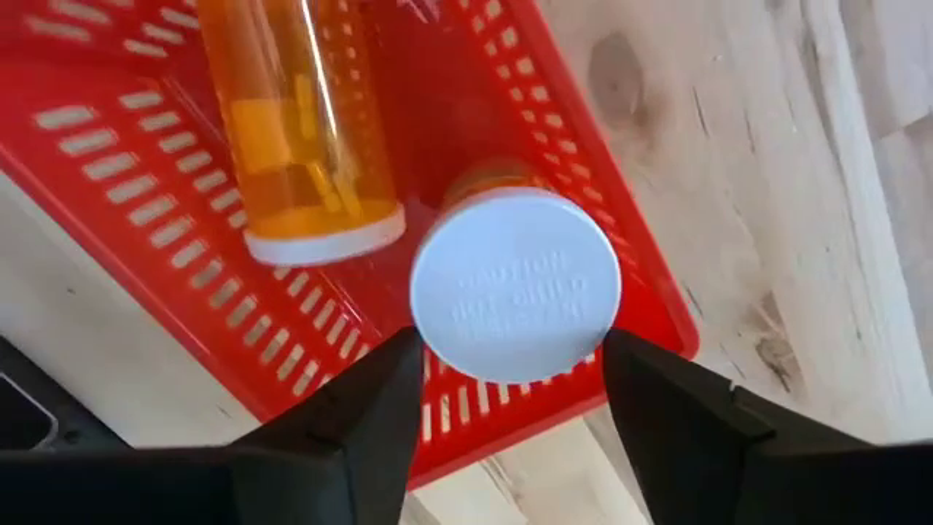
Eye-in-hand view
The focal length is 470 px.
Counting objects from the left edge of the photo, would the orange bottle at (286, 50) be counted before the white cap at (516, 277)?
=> yes
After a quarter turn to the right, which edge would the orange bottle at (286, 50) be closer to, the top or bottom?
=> top
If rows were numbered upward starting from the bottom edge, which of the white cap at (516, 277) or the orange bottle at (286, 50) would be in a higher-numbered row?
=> the orange bottle
